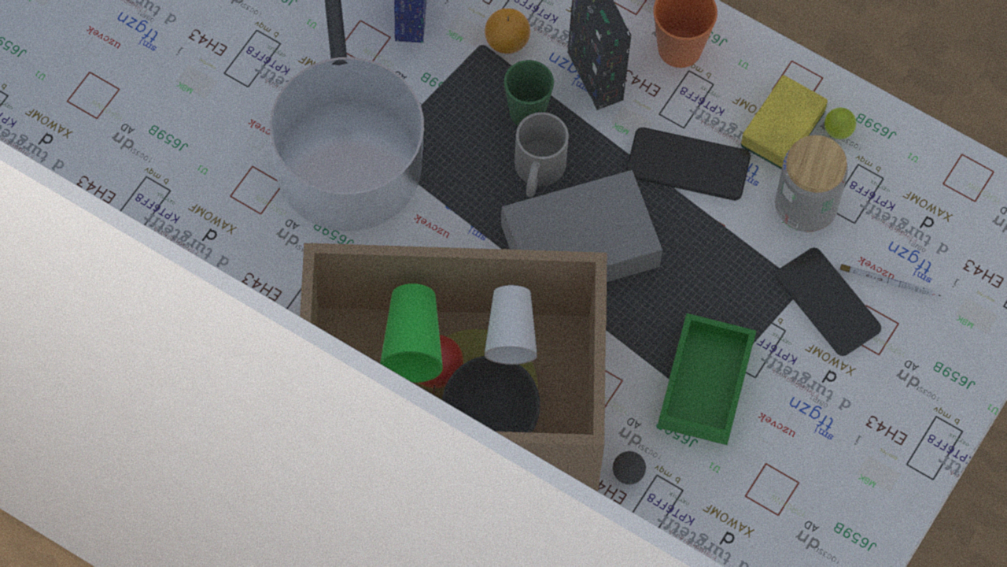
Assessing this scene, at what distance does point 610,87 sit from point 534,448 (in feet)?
1.88

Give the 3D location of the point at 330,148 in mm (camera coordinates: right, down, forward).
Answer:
(-230, -179, 4275)

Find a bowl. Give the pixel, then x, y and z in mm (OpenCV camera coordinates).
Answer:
(495, 395), at (-11, 143, 4101)

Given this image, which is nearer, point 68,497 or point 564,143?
point 564,143

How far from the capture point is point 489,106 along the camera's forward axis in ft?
14.15

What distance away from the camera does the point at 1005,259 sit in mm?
4236

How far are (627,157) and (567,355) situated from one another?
30.0cm

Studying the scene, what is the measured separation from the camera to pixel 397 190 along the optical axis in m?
4.18

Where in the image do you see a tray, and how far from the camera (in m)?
[706, 379], 4.151 m

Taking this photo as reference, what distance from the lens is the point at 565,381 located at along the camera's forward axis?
414.5cm

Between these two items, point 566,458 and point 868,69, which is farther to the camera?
point 868,69

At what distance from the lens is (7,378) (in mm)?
4349

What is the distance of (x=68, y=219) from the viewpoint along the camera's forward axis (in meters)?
3.67

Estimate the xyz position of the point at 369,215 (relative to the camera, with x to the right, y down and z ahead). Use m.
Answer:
(-0.175, -0.089, 4.195)

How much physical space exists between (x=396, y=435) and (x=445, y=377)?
0.44 metres

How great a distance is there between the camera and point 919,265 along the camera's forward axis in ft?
13.87

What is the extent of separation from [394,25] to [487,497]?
0.90m

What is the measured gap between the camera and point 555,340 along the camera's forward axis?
13.676 feet

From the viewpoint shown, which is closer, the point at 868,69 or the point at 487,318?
the point at 487,318
